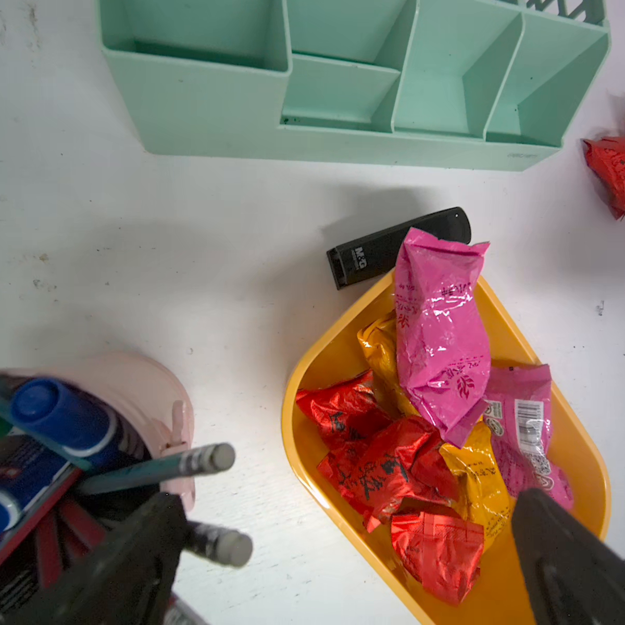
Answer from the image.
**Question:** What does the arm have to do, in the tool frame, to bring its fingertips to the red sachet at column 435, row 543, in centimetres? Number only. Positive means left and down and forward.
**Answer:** [-5.0, 12.3, 6.5]

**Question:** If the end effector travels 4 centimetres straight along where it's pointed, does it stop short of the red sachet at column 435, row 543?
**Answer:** yes

